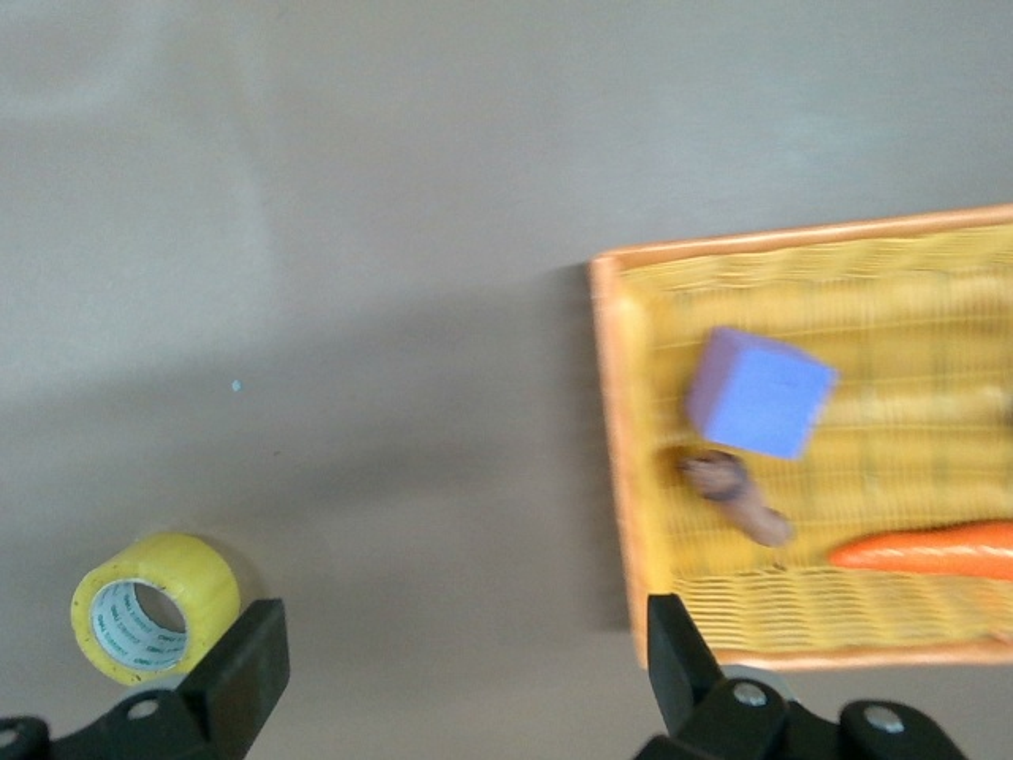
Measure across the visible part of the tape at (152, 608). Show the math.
Real size ~ 12.5 cm
Opposite edges: (85, 656), (226, 565)
Apparent size = sqrt((226 - 85)**2 + (656 - 565)**2) = 168 px
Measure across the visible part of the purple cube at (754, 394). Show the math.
Real size ~ 7.5 cm
Opposite edges: (697, 374), (816, 417)
Apparent size = sqrt((816 - 697)**2 + (417 - 374)**2) = 127 px
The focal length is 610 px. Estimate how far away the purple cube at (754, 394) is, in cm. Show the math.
Depth = focal length * real size / apparent size = 610 * 7.5 / 127 = 36.0 cm
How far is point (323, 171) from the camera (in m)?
0.427
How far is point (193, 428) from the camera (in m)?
0.474
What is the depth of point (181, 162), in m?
0.434
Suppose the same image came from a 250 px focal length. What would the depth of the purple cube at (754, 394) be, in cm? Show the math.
Depth = focal length * real size / apparent size = 250 * 7.5 / 127 = 14.8 cm
